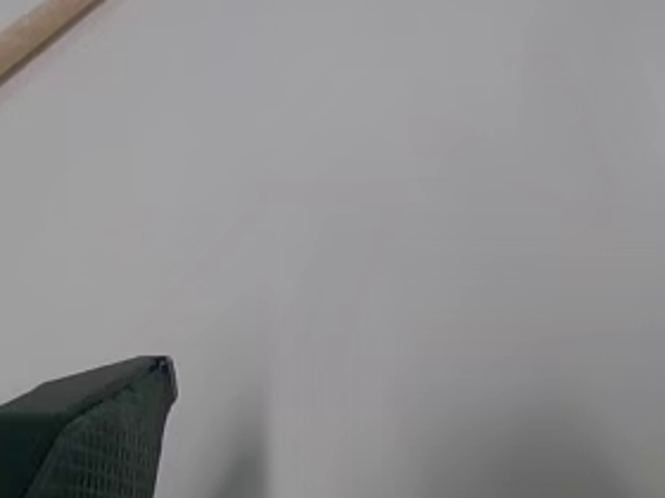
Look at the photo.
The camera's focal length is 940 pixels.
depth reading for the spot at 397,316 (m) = 0.14
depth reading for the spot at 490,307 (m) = 0.14
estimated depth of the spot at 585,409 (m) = 0.12
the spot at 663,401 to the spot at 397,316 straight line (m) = 0.04
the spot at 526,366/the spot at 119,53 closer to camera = spot at 526,366
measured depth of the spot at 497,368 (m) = 0.13
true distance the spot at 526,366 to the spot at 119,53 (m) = 0.12
